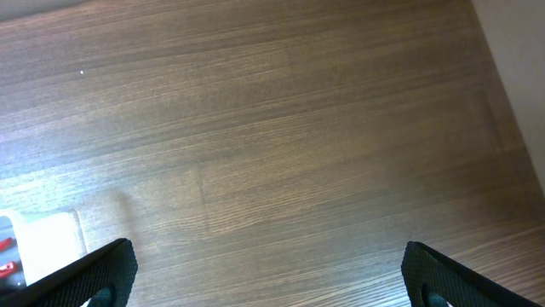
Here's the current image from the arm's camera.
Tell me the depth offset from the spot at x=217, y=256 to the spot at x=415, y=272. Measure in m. -0.293 m
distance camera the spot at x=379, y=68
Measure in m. 0.423 m
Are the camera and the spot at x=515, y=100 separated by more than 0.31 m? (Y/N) Y
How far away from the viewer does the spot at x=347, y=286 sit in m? 0.383 m
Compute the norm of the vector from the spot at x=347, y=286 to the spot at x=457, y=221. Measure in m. 0.189 m
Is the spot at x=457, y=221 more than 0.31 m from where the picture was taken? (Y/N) Y
